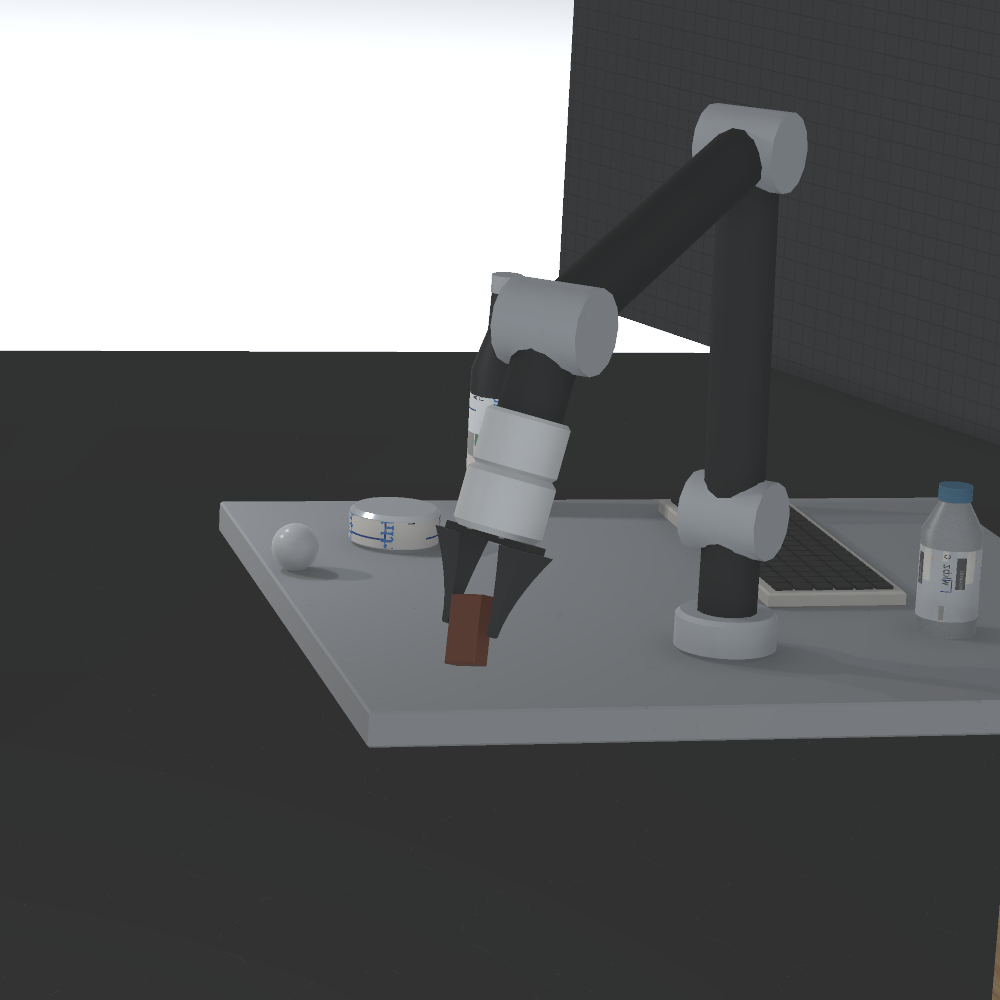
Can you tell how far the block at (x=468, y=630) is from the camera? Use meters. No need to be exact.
3.0 metres

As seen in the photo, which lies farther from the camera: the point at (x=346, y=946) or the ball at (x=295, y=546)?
the point at (x=346, y=946)

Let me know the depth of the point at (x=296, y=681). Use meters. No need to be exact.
5.9 metres

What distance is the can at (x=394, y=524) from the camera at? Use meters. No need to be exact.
3.7 metres

